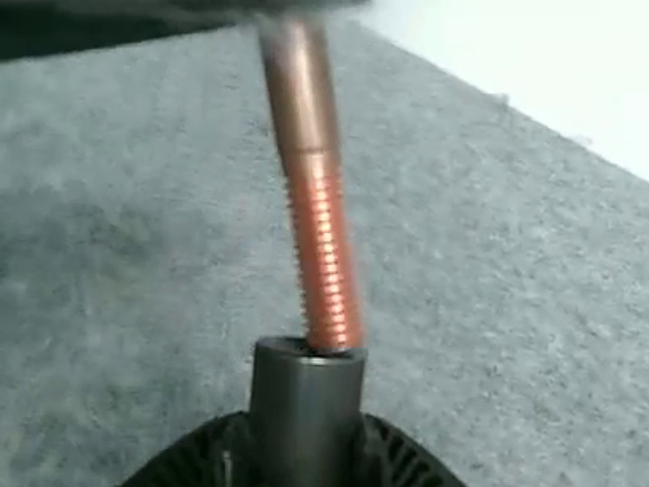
1. If I'm looking through this camera, how far away is the black sleeve at (303, 448) in cm? Answer in JSON.
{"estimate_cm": 11.5}
2. Work out whether the spot at pixel (345, 429) or the spot at pixel (453, 276) is the more distant one. Answer in JSON.
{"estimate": "spot at pixel (453, 276)"}
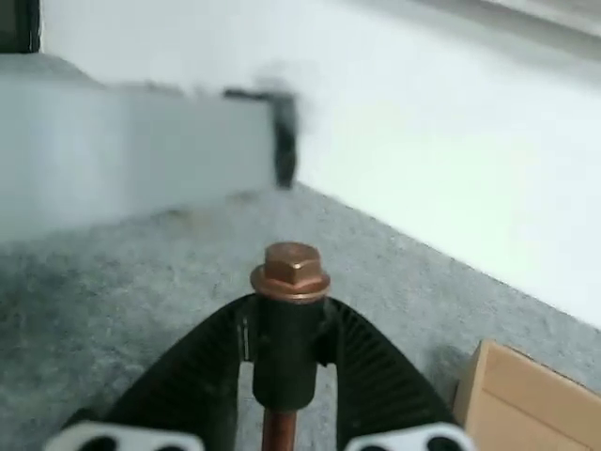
3. If I'm looking through this camera, how far away is the black sleeve at (285, 352) in cm? Answer in JSON.
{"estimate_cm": 10.8}
4. Work out whether the spot at pixel (494, 31) or the copper bolt at (289, 269) is the more distant one. Answer in JSON.
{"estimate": "spot at pixel (494, 31)"}
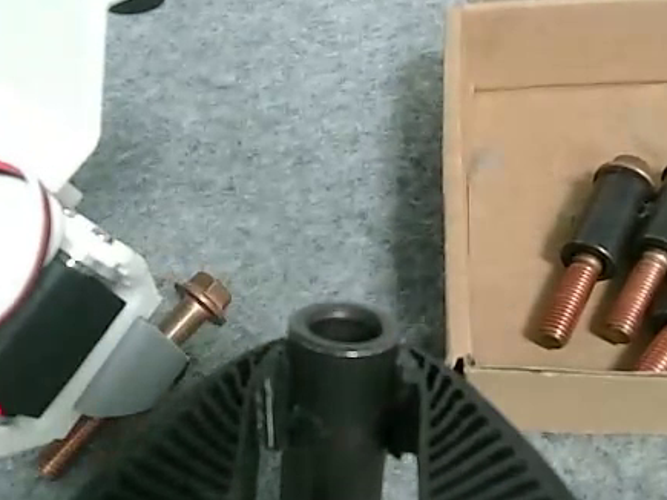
5. If I'm looking through this camera, how far away is the black sleeve at (333, 421) in cm? Answer in JSON.
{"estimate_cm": 11.3}
6. Work out whether the spot at pixel (563, 333) or the cardboard box at (603, 39) is the more distant one. Answer in JSON.
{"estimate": "cardboard box at (603, 39)"}
